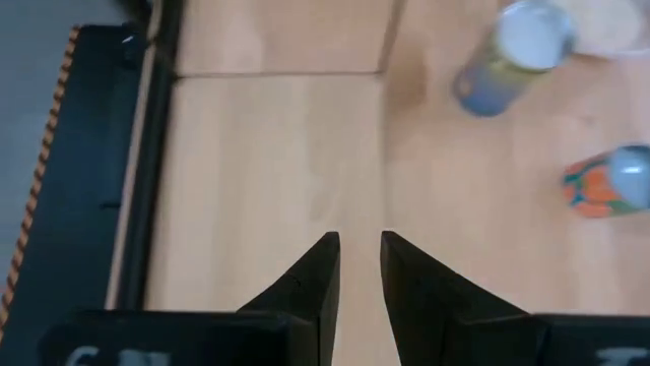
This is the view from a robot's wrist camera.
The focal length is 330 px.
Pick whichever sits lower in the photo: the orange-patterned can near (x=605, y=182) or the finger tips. the finger tips
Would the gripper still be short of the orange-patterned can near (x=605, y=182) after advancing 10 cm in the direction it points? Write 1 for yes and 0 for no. 1
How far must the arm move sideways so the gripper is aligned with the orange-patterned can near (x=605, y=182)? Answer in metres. 0.244 m to the right
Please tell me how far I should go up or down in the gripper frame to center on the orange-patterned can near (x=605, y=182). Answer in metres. 0.043 m down
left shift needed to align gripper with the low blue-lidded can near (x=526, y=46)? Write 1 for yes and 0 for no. 0
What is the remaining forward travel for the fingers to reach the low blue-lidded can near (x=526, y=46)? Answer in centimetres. approx. 20.8 cm
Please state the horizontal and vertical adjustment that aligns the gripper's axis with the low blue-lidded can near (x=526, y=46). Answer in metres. 0.160 m to the right, then 0.073 m up
